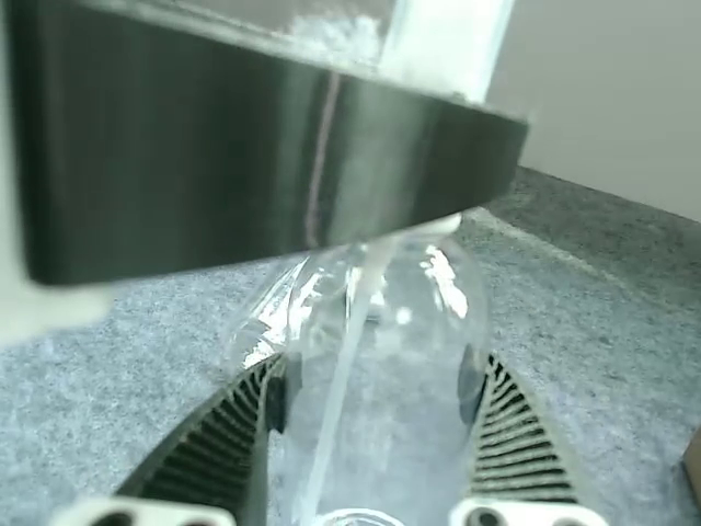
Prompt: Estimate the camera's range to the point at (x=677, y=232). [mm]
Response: Depth: 385 mm.

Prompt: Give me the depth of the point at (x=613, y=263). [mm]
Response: Depth: 350 mm.

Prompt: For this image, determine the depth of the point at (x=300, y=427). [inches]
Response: I'd say 4.5 in.

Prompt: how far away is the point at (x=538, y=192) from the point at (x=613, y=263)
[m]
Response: About 0.103 m, straight-line.

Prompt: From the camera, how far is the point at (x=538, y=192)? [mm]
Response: Roughly 429 mm from the viewpoint.

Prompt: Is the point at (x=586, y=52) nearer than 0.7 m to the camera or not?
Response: Yes

